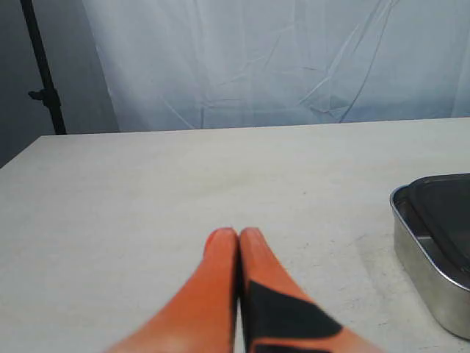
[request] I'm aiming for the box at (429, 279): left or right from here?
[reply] right
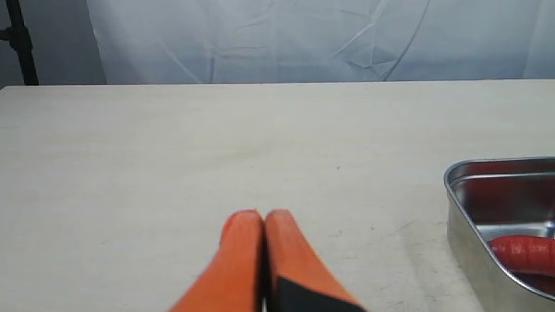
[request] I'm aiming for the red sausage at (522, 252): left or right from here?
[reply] right
